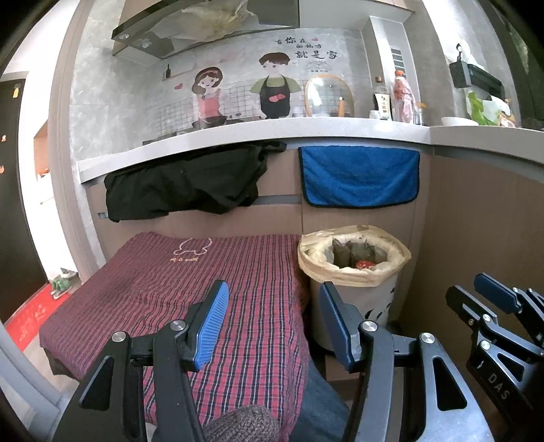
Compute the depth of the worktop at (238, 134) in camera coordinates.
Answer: 50.1 cm
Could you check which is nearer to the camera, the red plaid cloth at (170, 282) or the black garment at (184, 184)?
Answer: the red plaid cloth
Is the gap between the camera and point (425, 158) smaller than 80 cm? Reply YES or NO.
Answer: YES
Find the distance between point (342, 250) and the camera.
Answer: 56.9 cm
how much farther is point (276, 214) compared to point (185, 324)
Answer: 52.0 cm
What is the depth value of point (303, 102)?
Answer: 93.5 cm
